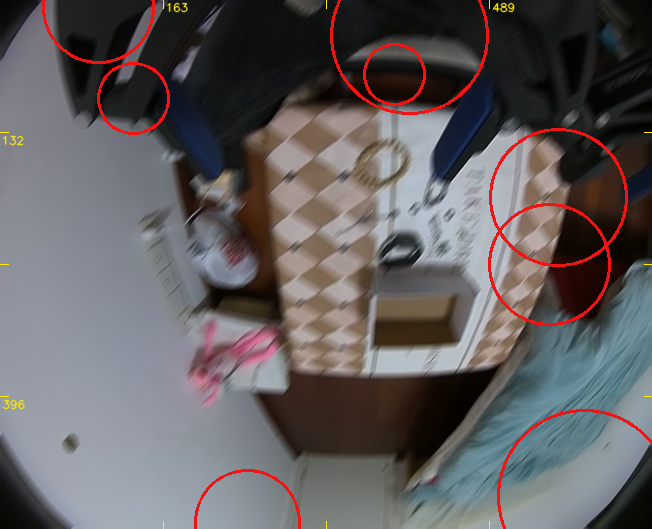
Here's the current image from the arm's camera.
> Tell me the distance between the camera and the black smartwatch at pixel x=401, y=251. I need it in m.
0.409 m
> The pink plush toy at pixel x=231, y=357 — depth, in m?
0.866 m
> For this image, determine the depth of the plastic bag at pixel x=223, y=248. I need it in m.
0.743 m
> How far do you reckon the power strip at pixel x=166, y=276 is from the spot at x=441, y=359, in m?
0.846 m
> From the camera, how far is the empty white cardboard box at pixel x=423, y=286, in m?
0.380 m
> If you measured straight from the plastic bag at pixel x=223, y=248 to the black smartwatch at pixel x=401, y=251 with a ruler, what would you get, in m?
0.562 m
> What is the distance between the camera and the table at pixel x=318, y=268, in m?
0.440 m
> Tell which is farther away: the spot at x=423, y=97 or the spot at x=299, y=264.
The spot at x=423, y=97
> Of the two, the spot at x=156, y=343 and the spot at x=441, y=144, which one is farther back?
The spot at x=156, y=343
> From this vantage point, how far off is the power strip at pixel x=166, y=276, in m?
0.710 m
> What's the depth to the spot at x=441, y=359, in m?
0.513 m
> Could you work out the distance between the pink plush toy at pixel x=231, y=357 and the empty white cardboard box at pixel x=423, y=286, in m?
0.798 m
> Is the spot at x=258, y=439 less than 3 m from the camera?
Yes
